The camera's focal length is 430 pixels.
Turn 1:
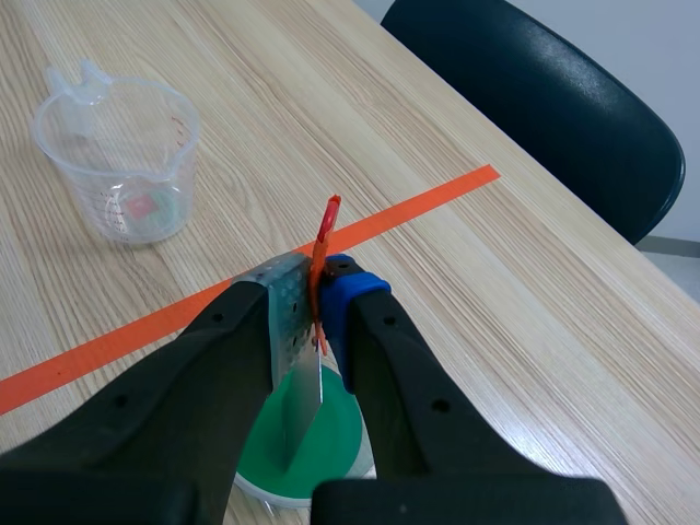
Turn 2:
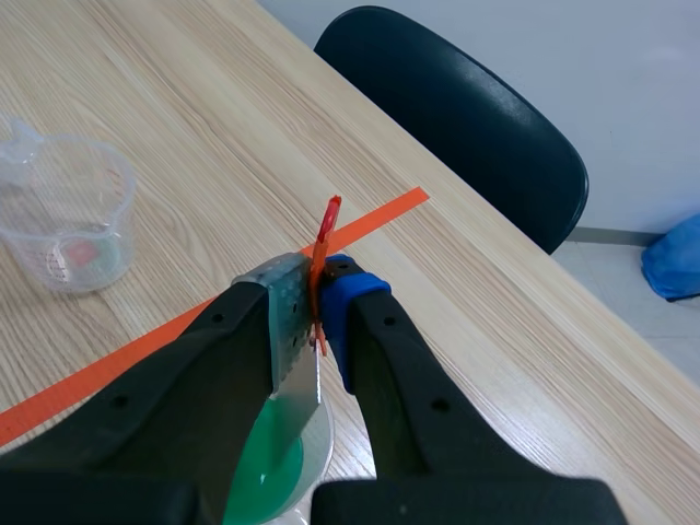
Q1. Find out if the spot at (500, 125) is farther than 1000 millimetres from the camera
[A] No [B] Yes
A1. A

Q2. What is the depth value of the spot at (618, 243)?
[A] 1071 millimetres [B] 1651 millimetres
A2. B

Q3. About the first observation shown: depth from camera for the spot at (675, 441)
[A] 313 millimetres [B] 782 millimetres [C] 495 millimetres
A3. A

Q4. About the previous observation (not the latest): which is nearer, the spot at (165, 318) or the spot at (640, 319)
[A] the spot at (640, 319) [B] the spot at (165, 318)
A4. B

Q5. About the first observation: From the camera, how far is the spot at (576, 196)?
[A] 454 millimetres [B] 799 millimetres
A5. A

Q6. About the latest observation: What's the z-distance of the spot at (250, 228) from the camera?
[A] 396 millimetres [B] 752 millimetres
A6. A

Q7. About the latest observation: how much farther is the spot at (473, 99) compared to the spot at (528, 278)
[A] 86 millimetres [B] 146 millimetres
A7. A

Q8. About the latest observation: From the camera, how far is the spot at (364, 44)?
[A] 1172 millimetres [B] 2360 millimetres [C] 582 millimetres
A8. C

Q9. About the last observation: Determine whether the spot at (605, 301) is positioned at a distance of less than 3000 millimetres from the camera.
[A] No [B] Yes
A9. B

